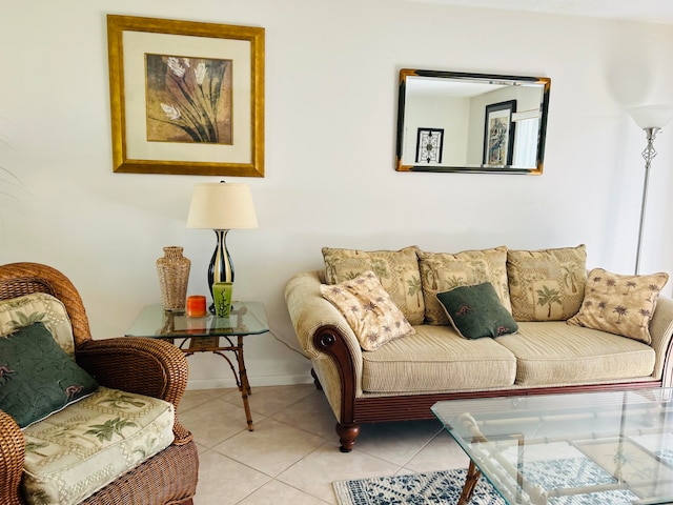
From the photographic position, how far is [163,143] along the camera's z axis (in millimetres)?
2801

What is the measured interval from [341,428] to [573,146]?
240 cm

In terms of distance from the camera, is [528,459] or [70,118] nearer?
[528,459]

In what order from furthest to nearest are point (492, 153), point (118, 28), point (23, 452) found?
point (492, 153) > point (118, 28) > point (23, 452)

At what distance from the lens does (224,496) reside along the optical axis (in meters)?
1.99

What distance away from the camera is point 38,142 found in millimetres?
2676

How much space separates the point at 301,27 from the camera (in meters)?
2.86

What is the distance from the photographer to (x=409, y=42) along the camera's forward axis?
9.86 feet

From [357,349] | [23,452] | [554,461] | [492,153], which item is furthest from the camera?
[492,153]

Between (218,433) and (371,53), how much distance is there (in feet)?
7.55

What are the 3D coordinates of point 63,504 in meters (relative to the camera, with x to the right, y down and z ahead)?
(-0.74, 0.69, 1.35)

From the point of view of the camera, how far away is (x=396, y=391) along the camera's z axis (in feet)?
7.50

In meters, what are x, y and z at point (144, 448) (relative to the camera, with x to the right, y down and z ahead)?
(-0.61, 0.62, 1.56)

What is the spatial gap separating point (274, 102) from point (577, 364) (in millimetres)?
2142

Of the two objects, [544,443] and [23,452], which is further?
[544,443]

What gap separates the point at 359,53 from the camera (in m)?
2.95

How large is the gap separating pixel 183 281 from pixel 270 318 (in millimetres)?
648

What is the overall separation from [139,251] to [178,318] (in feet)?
1.96

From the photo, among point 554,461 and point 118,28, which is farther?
point 118,28

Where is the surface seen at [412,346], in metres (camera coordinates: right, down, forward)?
(0.37, 0.45, 2.38)

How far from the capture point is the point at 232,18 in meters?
2.79

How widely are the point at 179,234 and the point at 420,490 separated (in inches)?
73.6

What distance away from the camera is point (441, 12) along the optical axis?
3.01 m
